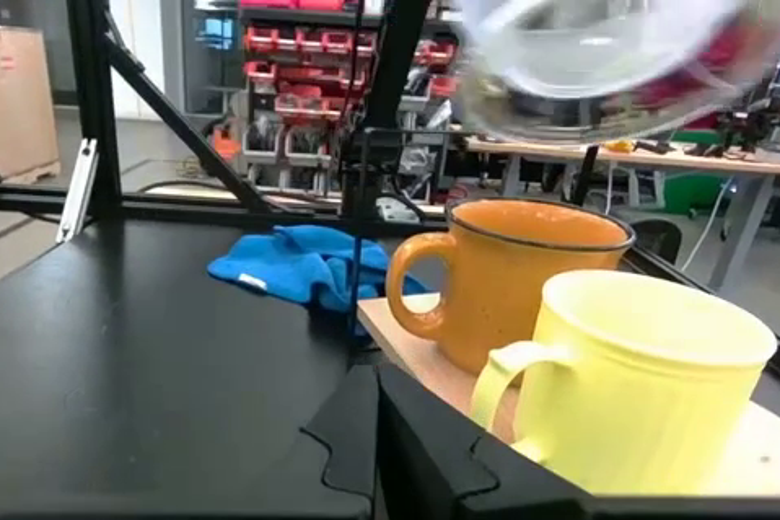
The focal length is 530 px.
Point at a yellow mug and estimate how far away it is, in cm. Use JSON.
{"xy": [642, 359], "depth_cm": 19.1}
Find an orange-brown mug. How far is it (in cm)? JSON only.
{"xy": [517, 242], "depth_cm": 28.1}
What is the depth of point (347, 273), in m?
0.531
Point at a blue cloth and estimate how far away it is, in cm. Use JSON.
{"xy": [292, 263], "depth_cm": 57.6}
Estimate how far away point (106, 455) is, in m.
0.310
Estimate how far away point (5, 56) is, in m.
3.246
